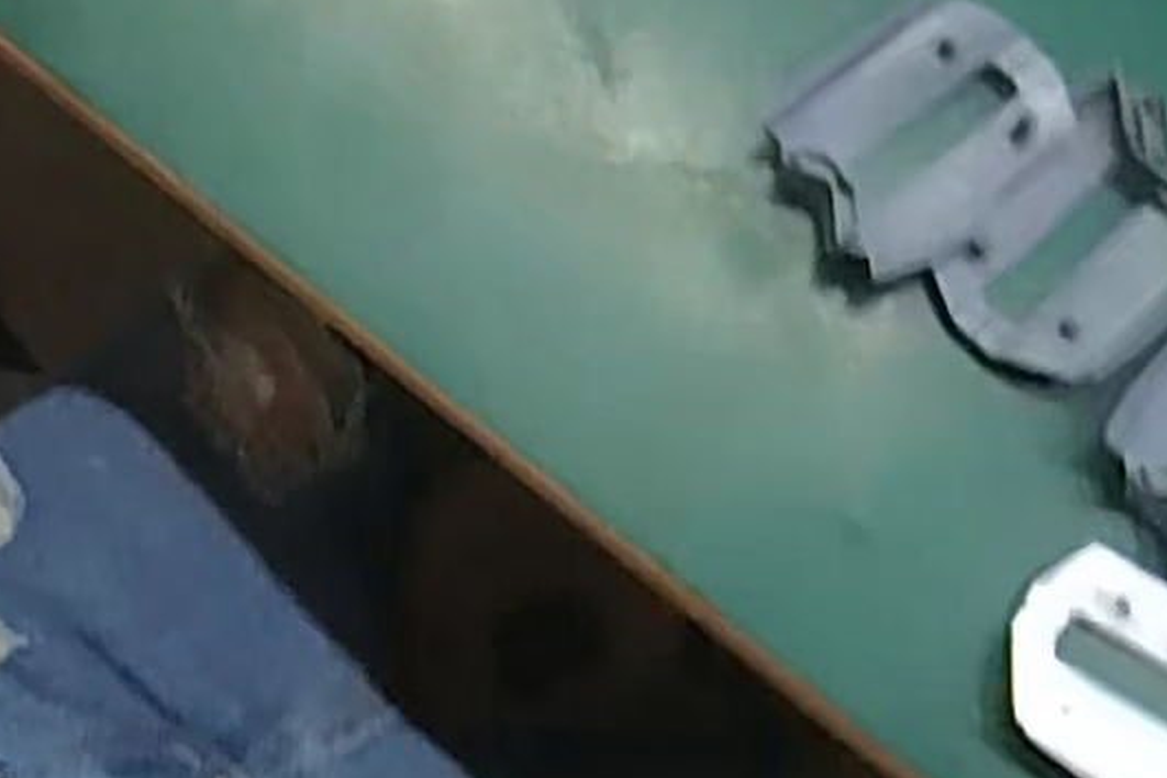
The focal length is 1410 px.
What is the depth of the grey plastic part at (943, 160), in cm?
39.6
